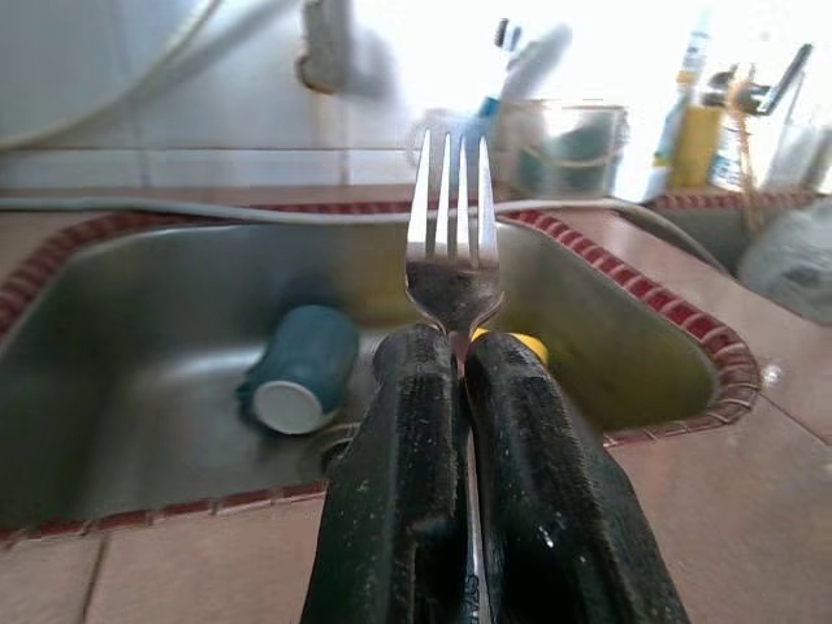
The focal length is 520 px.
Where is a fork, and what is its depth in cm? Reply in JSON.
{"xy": [451, 280], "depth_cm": 13.2}
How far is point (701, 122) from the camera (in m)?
0.594
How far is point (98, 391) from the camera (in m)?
0.385
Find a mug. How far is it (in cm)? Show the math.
Pixel: (293, 390)
Edges: (271, 426), (341, 314)
Size in the image = sqrt((341 - 271)^2 + (426 - 314)^2) = 132 px
Physical size ≈ 11.1 cm
Depth = focal length * physical size / size in the image = 520 * 11.1 / 132 = 43.7 cm
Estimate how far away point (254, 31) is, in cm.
45.4
